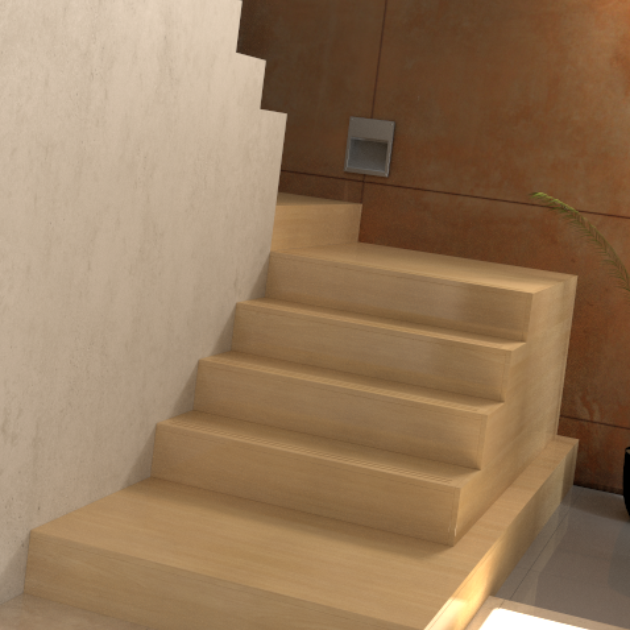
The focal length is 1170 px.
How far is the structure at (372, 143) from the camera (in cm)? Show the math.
Endpoints: (372, 118), (366, 174)
Actual size ≈ 26.6 cm
Size in the image = sqrt((372 - 366)^2 + (174 - 118)^2) = 56 px
Depth = focal length * actual size / size in the image = 1170 * 26.6 / 56 = 555.8 cm
